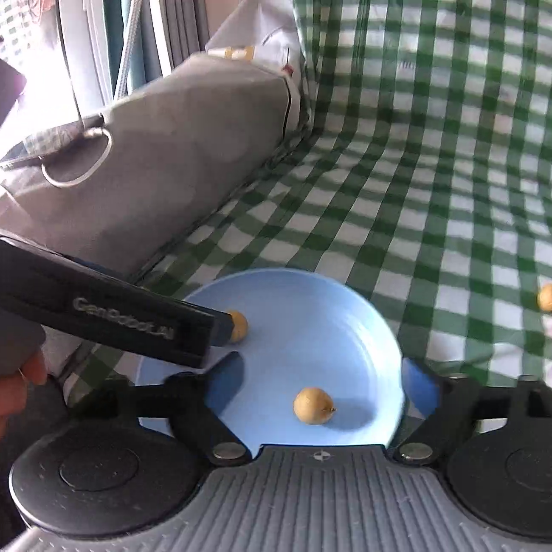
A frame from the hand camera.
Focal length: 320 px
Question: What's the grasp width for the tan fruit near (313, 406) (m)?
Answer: 0.027

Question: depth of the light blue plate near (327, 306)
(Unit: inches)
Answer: 10.4

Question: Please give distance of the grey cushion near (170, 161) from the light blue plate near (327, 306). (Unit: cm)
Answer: 22.1

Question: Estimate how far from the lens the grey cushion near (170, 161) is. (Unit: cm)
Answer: 28.9

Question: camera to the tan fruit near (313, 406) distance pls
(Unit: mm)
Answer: 197

